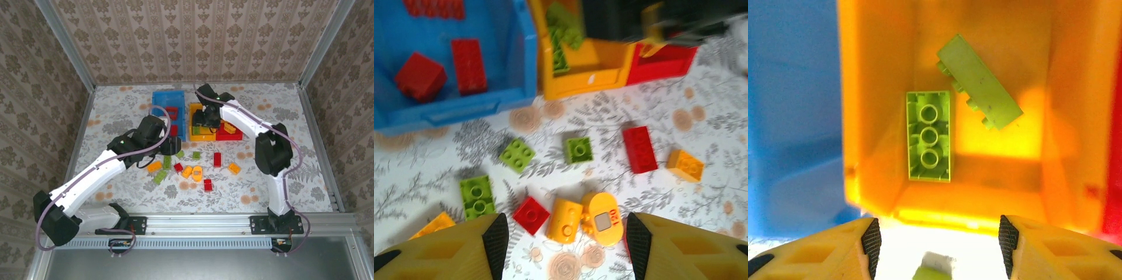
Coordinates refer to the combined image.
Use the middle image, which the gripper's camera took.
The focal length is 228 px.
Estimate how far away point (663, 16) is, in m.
0.14
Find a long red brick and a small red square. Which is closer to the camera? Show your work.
Long red brick: at (639, 149), depth ~ 31.8 cm
Small red square: at (530, 214), depth ~ 25.6 cm
Depths: 25.6 < 31.8
Answer: small red square
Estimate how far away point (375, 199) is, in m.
0.23
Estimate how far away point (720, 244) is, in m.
0.06
